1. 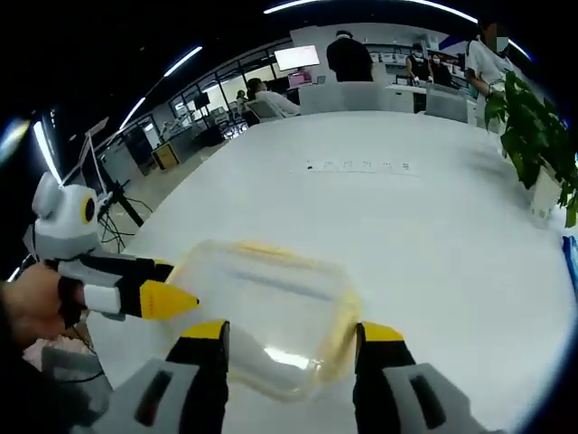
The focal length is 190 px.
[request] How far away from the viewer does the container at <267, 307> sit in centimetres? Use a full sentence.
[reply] From where the picture was taken, the container at <267, 307> is about 18 cm away.
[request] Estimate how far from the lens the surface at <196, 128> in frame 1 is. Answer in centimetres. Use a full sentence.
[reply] The image puts the surface at <196, 128> in frame 1 at a depth of 395 cm.
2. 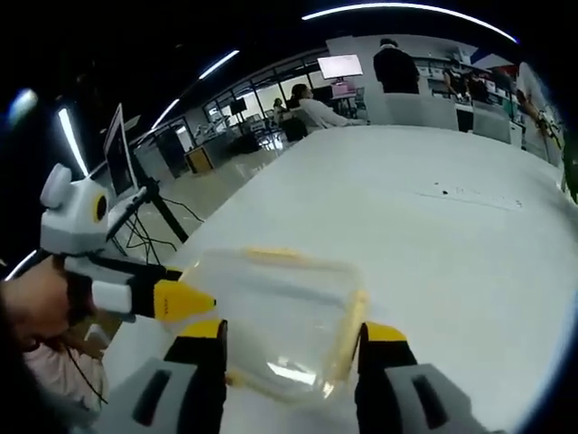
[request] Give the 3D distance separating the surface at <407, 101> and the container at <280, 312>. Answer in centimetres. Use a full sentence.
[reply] The straight-line distance between the surface at <407, 101> and the container at <280, 312> is 94 cm.
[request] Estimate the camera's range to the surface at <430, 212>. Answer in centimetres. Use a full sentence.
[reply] The surface at <430, 212> lies at roughly 24 cm from the camera.
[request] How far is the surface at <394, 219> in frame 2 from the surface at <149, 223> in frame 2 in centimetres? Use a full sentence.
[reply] The Euclidean distance from the surface at <394, 219> in frame 2 to the surface at <149, 223> in frame 2 measures 351 cm.
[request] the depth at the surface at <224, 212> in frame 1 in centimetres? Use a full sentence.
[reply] The image puts the surface at <224, 212> in frame 1 at a depth of 37 cm.
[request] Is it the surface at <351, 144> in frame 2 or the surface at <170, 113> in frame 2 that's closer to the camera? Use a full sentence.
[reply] Checking the surface at <351, 144> in frame 2 against the surface at <170, 113> in frame 2, the one with less depth is the surface at <351, 144> in frame 2.
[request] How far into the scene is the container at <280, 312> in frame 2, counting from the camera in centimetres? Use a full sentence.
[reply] The container at <280, 312> in frame 2 sits 17 cm from the camera.
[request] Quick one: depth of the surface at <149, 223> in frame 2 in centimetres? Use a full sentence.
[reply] Looking through the camera, the surface at <149, 223> in frame 2 is about 262 cm away.
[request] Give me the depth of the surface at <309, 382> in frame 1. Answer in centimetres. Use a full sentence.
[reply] The camera is separated from the surface at <309, 382> in frame 1 by 13 cm.
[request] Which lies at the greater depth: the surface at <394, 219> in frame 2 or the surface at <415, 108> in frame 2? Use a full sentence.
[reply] Comparing how far the surface at <394, 219> in frame 2 and the surface at <415, 108> in frame 2 are from the camera, the farther is the surface at <415, 108> in frame 2.
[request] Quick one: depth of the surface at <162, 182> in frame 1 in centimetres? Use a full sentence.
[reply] From where the picture was taken, the surface at <162, 182> in frame 1 is about 328 cm away.
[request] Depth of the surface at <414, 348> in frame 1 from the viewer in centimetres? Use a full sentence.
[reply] Along the camera's viewing axis, the surface at <414, 348> in frame 1 is 13 cm out.
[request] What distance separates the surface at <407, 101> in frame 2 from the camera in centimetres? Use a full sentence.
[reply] The surface at <407, 101> in frame 2 lies at roughly 57 cm from the camera.
